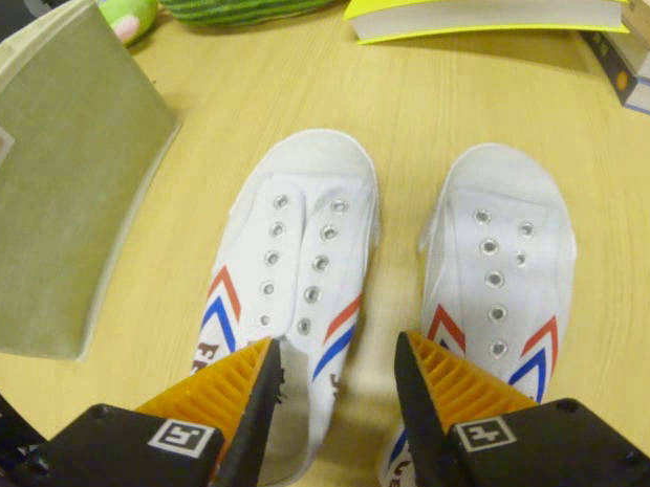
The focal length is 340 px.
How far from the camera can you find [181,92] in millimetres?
305

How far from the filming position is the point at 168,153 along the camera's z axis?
271mm

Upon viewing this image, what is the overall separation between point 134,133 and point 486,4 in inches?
13.01

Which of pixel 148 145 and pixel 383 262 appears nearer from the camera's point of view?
pixel 383 262

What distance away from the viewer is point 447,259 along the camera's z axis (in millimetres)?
165

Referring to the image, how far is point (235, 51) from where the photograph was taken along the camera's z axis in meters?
0.322

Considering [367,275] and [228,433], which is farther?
[367,275]

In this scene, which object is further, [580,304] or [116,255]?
[116,255]

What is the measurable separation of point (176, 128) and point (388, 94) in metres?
0.200

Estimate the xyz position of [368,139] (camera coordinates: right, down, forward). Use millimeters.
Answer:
(32, -87, 237)

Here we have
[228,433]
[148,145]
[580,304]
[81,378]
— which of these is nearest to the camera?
[228,433]

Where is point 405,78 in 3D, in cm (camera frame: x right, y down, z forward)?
(7.0, -16.4, 25.5)

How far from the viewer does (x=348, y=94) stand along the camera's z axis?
0.851ft

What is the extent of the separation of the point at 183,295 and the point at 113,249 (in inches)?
3.62

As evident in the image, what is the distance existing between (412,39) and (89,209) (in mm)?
353

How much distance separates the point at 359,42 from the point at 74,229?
1.092 ft

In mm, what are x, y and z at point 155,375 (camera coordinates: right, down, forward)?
(-117, 110, 197)

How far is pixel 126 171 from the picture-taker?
24.7cm

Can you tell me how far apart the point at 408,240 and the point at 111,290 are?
22.8 cm

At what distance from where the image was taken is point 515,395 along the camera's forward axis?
91mm

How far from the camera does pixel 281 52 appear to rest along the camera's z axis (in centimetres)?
30.4

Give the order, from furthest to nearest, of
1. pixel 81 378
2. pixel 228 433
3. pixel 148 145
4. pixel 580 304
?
pixel 148 145 > pixel 81 378 > pixel 580 304 > pixel 228 433

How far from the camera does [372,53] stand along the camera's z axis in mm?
276
